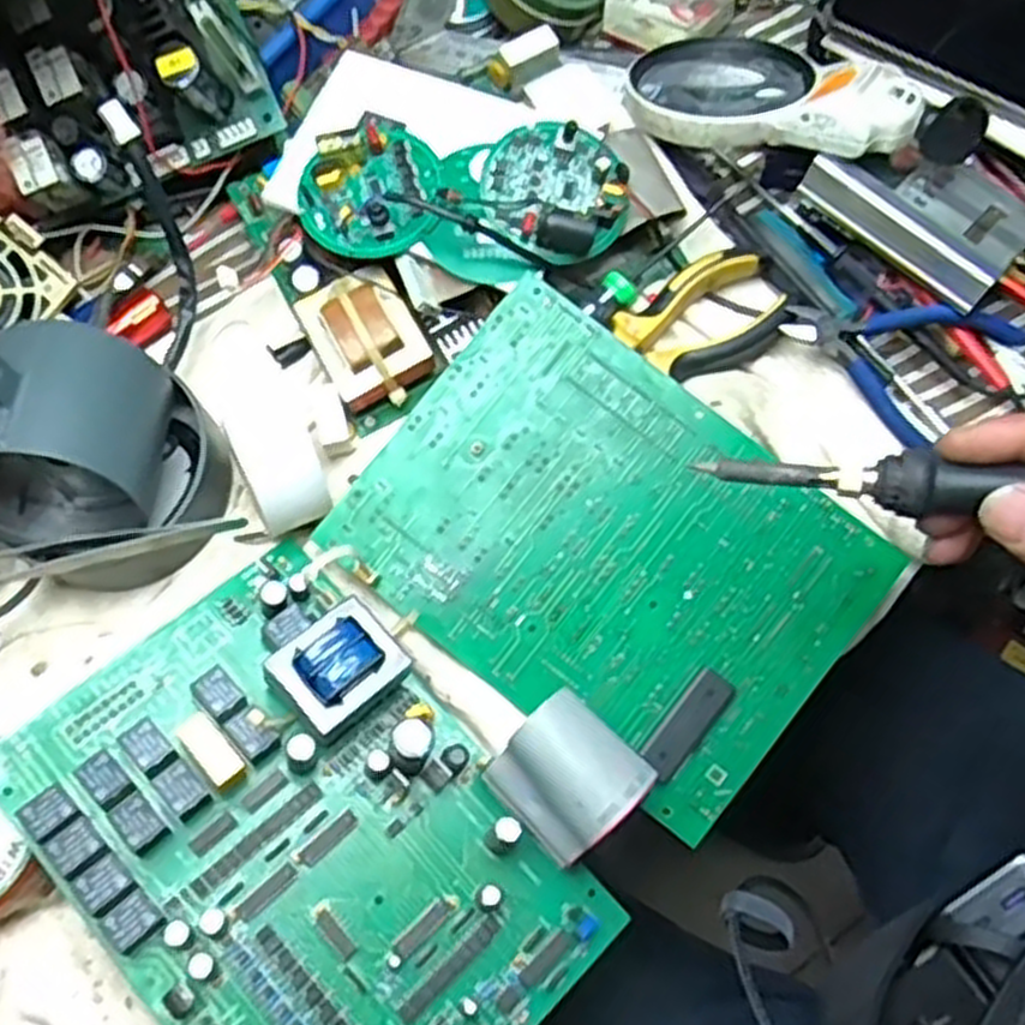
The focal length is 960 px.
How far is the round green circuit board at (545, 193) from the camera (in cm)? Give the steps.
Edges: (478, 194), (627, 194)
True size ≈ 7.2 cm
Size in pixels = 627 - 478 = 149 px
Depth = focal length × true size / size in pixels = 960 × 7.2 / 149 = 46.4 cm
